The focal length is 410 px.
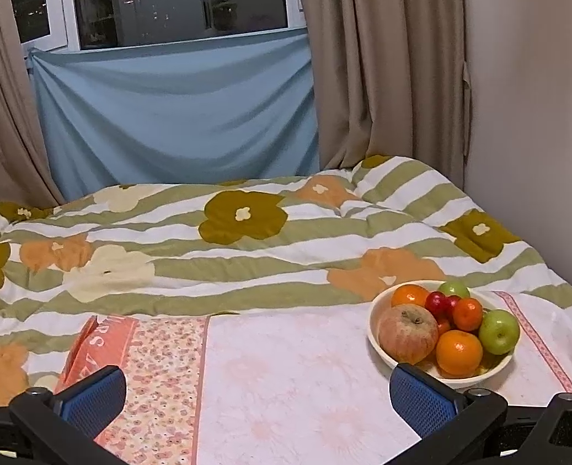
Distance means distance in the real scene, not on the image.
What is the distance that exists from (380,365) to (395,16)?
1.291m

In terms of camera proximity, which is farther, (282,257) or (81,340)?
(282,257)

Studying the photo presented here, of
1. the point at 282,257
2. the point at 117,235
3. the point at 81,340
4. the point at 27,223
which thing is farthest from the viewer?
the point at 27,223

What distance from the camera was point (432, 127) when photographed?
1587 mm

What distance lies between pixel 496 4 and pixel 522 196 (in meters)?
0.697

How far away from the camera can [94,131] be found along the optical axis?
1.559 meters

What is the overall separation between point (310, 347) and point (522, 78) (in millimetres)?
1213

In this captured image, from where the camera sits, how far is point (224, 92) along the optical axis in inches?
62.91

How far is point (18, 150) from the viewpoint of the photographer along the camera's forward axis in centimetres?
135.1

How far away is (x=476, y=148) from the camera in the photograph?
1.528 metres

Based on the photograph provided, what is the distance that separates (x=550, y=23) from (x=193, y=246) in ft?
4.183

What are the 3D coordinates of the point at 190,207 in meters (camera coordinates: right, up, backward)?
(-0.296, 0.082, -1.265)

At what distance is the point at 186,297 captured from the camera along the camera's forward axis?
93.7cm

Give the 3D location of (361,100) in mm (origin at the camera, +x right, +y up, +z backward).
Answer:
(267, 470, -1391)

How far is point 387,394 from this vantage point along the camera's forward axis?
0.434 metres

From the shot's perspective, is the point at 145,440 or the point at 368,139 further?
the point at 368,139

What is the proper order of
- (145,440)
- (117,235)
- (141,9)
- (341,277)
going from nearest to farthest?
(145,440)
(341,277)
(117,235)
(141,9)

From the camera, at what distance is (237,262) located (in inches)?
40.33

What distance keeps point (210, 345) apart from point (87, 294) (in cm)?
58.0

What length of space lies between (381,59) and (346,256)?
0.776 meters

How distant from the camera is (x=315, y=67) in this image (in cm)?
143.6

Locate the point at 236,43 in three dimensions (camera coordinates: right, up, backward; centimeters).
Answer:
(-18.5, 75.9, -151.4)

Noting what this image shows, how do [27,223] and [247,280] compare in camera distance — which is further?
[27,223]
